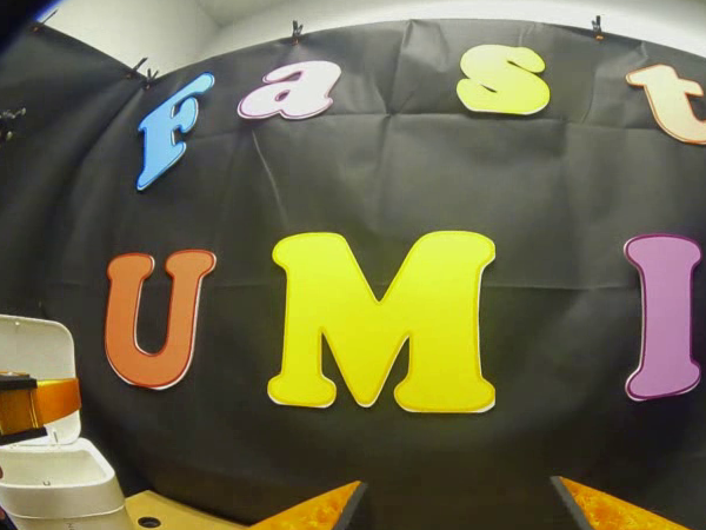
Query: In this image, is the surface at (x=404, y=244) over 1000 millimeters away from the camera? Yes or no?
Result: no
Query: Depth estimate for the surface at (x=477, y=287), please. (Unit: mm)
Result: 505 millimeters
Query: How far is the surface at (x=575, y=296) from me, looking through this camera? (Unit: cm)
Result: 46.1 centimeters
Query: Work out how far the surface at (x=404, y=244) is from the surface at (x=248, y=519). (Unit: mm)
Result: 658 millimeters
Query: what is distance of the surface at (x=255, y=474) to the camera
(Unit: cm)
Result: 54.0 centimeters
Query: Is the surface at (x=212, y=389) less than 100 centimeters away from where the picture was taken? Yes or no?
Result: yes
